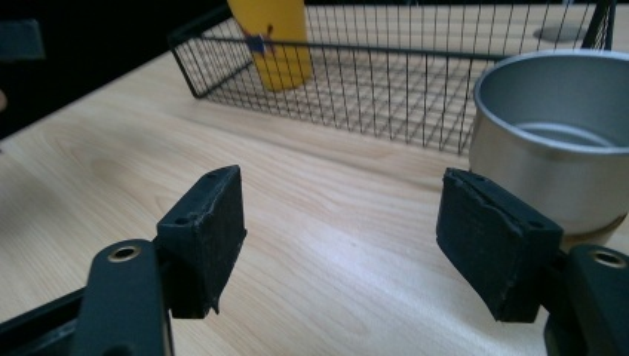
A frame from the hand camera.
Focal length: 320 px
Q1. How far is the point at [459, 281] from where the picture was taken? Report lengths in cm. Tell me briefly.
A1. Roughly 17.0 cm.

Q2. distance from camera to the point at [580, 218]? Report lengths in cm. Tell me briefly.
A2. Around 13.3 cm.

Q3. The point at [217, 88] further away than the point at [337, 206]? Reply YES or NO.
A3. YES.

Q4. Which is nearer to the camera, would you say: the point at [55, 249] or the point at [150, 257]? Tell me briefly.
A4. Closer: the point at [150, 257]

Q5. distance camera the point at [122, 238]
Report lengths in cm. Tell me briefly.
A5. The point at [122, 238] sits about 24.3 cm away.

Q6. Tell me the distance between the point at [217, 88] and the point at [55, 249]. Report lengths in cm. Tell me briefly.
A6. It's about 24.7 cm.

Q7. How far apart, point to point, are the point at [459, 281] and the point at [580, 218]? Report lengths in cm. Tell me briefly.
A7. It's about 6.3 cm.

